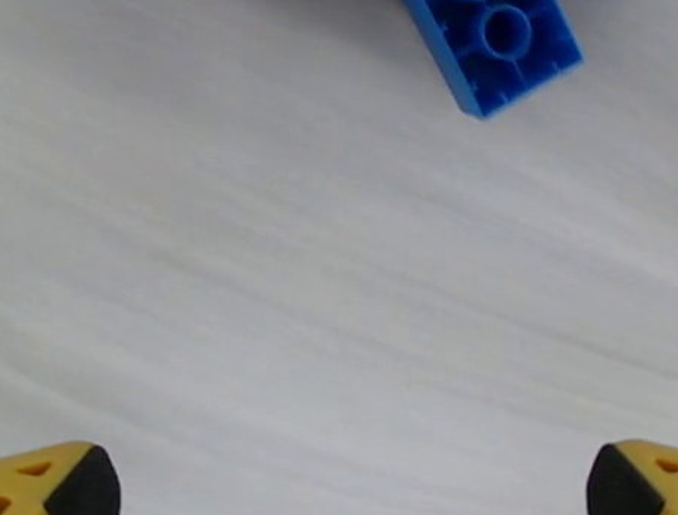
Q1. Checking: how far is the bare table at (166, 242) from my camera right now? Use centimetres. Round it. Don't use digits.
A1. seventeen centimetres

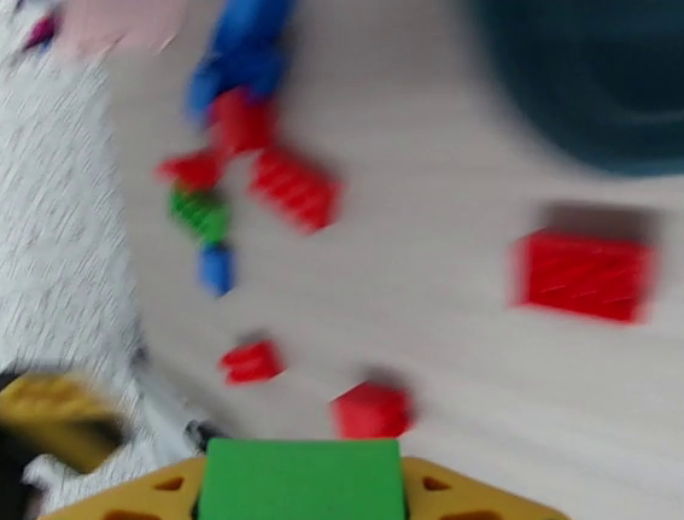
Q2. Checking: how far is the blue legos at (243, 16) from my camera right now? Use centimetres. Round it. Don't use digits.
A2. twenty-nine centimetres

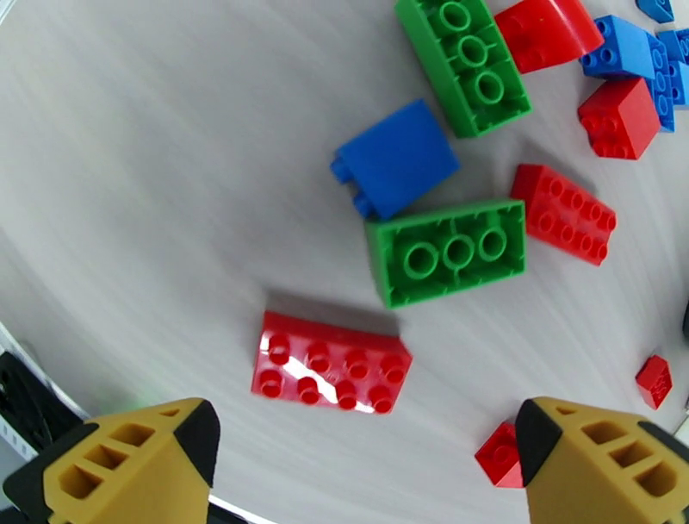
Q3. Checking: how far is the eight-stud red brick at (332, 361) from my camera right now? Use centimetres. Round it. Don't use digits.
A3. fourteen centimetres

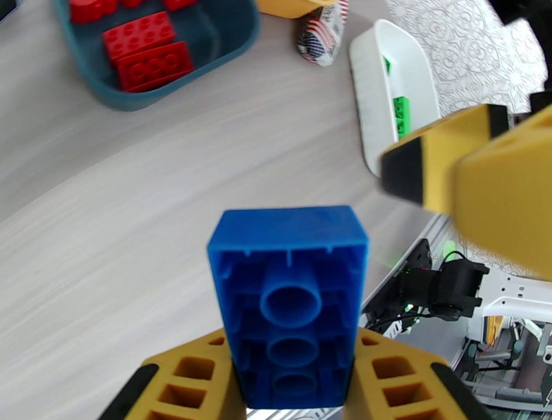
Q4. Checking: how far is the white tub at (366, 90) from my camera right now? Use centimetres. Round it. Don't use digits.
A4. thirty-five centimetres

